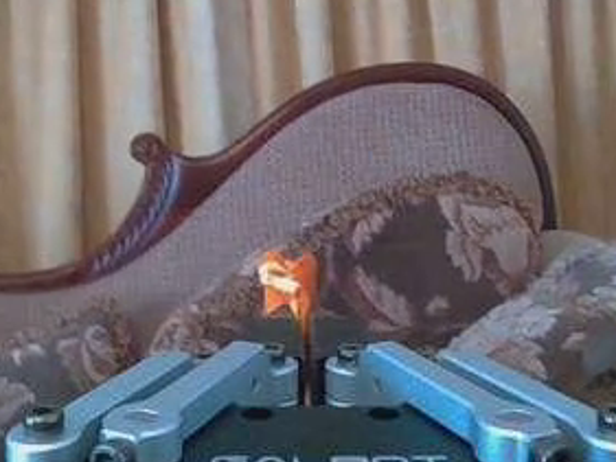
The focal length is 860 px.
Pixel [568, 185] has a depth from the camera of two hundred thirty-six centimetres.
Pixel [7, 279] has a depth from the camera of one hundred seventy-one centimetres.
Pixel [494, 101] has a depth from the camera of one hundred seventy-six centimetres.
Pixel [382, 77] has a depth from the camera of one hundred seventy-three centimetres.
Pixel [12, 353] has a depth from the camera of one hundred fifty-one centimetres.
Pixel [487, 156] has a depth from the camera of one hundred seventy-one centimetres.
Relative to the camera, pixel [49, 237] sits at a depth of two hundred twenty-four centimetres.
